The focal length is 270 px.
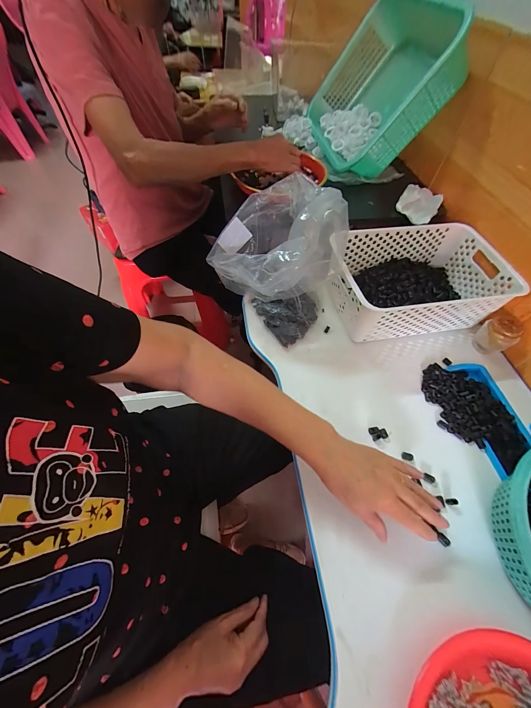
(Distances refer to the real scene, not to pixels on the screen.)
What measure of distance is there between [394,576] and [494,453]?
24.7 cm

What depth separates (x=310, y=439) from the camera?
328 millimetres

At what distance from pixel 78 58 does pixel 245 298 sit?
1.837 ft

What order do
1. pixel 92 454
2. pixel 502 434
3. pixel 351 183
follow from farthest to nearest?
pixel 351 183 > pixel 502 434 > pixel 92 454

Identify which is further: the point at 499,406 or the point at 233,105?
the point at 233,105

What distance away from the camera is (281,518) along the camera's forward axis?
0.899 m

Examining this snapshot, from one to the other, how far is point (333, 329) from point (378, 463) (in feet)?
0.919

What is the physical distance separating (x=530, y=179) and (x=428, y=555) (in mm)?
662

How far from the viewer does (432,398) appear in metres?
0.467

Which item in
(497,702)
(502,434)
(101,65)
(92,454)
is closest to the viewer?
(92,454)

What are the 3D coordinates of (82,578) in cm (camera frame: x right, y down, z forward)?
(-14.1, 17.3, 20.8)

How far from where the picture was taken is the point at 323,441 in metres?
0.328

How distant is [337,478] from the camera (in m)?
0.314

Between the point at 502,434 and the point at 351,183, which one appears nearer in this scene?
the point at 502,434

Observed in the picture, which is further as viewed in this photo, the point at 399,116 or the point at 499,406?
the point at 399,116

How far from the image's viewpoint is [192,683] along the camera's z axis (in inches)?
12.47

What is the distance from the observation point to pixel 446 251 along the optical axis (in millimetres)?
624

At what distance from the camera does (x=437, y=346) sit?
0.548 meters

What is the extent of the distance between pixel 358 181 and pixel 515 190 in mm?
322

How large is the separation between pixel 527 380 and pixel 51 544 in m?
0.734

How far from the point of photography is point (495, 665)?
0.961 feet

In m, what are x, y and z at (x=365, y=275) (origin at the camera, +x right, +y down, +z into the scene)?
(0.225, -0.177, 0.606)

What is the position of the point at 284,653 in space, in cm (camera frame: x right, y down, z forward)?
(3.0, 47.8, 43.1)
